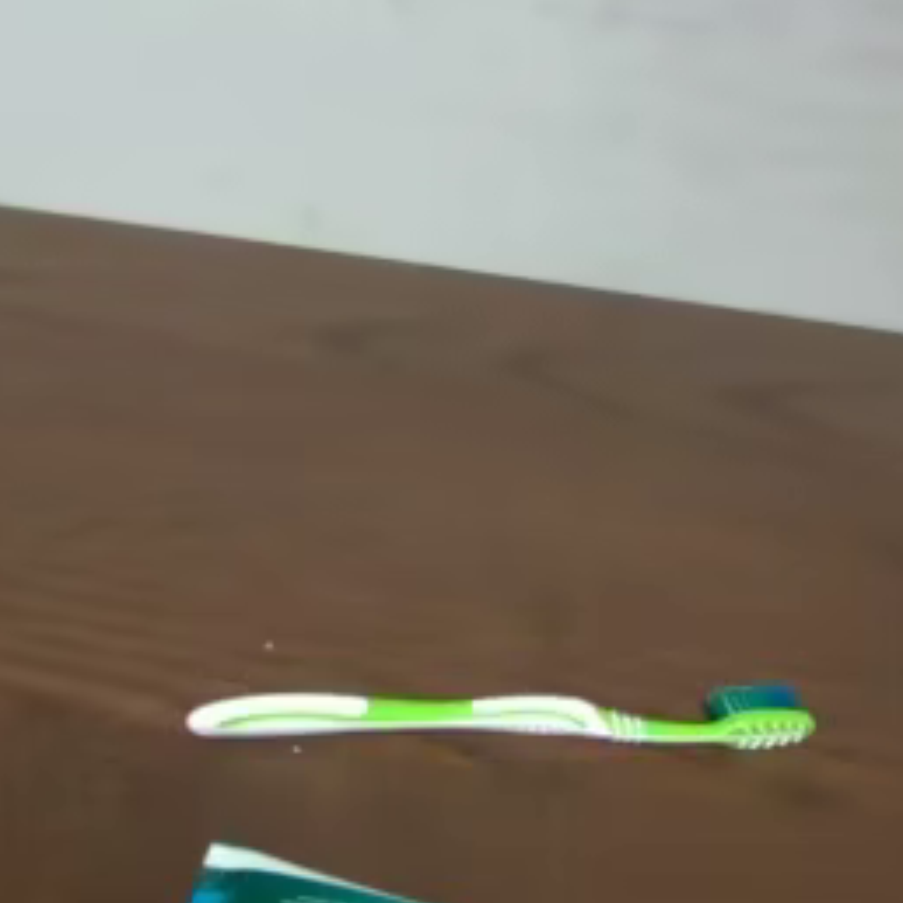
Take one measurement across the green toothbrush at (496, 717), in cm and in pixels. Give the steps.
True size ≈ 18.8 cm
Opposite edges: (190, 717), (810, 717)
Size in pixels = 810 - 190 = 620 px
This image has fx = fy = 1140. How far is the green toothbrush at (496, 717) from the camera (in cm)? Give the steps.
Depth = focal length * true size / size in pixels = 1140 * 18.8 / 620 = 34.6 cm
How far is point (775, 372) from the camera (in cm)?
56.2
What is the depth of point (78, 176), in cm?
59.4
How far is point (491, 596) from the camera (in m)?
0.387
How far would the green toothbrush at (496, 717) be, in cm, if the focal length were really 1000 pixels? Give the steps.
Depth = focal length * true size / size in pixels = 1000 * 18.8 / 620 = 30.3 cm
